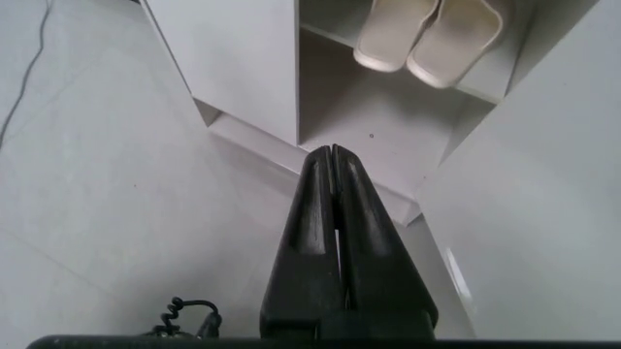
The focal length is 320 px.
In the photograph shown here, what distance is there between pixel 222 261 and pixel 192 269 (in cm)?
7.1

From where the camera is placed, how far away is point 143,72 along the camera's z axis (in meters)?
0.980

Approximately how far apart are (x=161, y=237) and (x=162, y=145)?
256 millimetres

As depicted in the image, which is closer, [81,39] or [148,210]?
[148,210]

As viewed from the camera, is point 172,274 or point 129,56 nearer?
point 172,274

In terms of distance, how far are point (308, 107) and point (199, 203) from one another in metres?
0.355

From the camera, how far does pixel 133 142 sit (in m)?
0.864

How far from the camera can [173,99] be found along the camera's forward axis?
93.0cm

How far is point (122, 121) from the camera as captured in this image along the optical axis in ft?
2.940

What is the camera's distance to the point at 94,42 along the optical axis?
1051mm

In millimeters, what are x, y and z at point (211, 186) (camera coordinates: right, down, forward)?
(-248, 34, 802)

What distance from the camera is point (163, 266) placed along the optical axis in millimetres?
728

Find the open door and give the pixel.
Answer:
(543, 203)

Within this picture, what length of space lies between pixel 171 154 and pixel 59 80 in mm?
491

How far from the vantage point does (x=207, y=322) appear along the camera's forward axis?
2.209 feet

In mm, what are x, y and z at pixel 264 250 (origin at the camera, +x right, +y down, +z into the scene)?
(-103, 179, 731)

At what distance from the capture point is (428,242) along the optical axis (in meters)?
0.722
